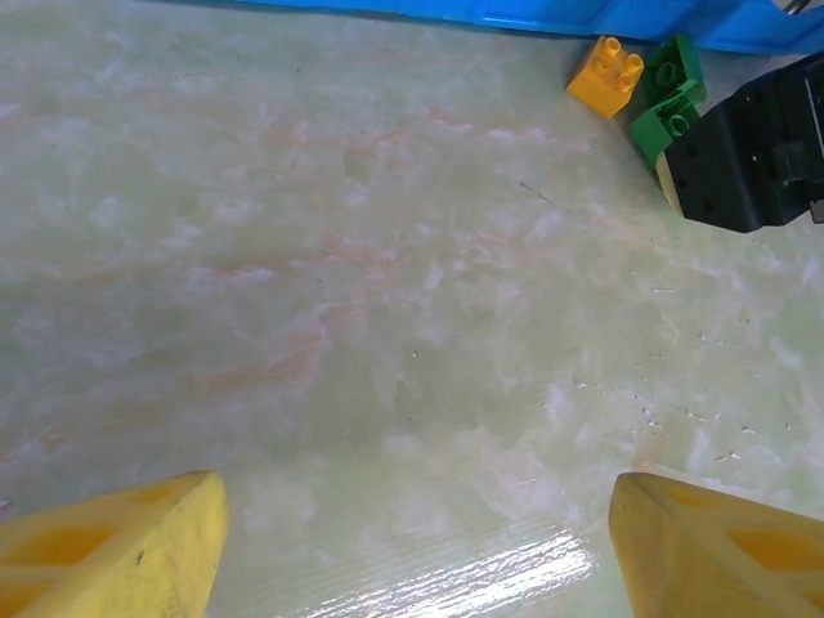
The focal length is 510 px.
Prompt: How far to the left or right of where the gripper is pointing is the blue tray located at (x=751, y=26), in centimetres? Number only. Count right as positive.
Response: 19.3

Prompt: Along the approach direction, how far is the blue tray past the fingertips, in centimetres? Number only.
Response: 27.4

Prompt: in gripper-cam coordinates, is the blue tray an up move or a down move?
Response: up

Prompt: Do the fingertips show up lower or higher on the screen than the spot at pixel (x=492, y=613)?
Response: higher

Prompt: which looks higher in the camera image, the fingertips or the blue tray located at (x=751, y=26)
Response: the blue tray located at (x=751, y=26)

